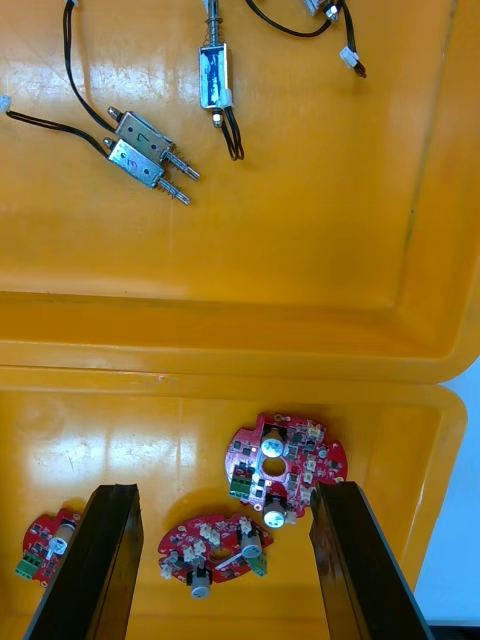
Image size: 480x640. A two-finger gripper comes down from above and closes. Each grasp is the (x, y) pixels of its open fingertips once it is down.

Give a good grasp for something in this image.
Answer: [[205, 499], [269, 564]]

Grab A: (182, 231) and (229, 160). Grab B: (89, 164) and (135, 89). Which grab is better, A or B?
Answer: B

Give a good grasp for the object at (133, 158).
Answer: [[128, 194], [175, 119]]

